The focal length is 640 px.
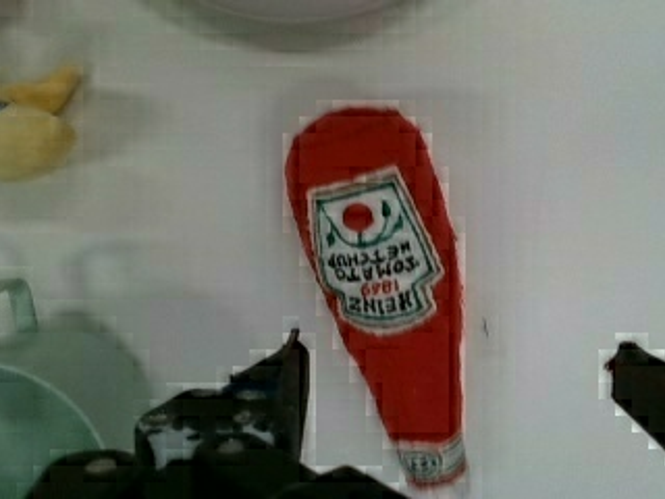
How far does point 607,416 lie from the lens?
0.329 m

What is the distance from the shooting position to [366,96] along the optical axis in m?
0.322

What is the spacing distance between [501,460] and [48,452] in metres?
0.233

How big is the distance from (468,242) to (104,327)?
19.2cm

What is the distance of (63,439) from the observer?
1.098 ft

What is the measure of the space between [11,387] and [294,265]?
155 millimetres

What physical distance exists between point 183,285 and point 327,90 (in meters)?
0.124

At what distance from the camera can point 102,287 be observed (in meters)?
0.332

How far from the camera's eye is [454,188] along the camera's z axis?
0.326 m

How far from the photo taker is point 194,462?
10.4 cm

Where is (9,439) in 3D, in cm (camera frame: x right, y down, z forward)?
(-16.5, 9.7, 33.0)

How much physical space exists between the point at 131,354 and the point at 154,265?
0.048 metres

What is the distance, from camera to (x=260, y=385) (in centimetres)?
12.7

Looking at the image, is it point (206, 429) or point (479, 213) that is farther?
point (479, 213)

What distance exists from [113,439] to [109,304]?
3.29 inches

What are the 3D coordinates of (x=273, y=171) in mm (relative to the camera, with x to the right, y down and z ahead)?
(-30, -40, 328)

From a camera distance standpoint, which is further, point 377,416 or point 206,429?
point 377,416

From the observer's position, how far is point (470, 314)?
0.328 meters

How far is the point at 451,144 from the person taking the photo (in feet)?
1.066

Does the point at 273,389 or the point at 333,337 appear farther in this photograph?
the point at 333,337

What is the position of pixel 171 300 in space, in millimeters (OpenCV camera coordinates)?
(-83, 26, 333)
